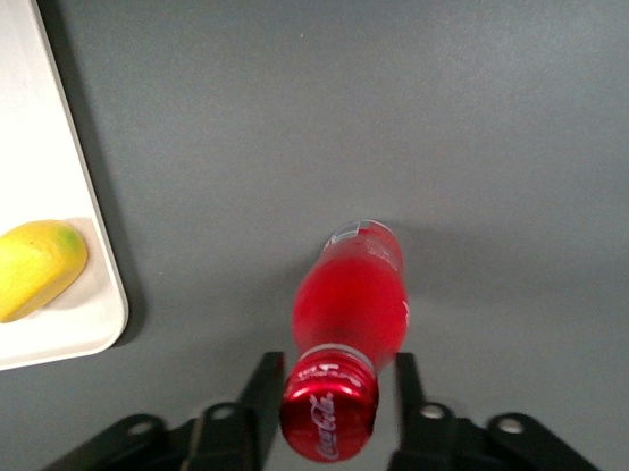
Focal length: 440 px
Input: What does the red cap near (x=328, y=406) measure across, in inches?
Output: Around 1.0 inches, I'd say.
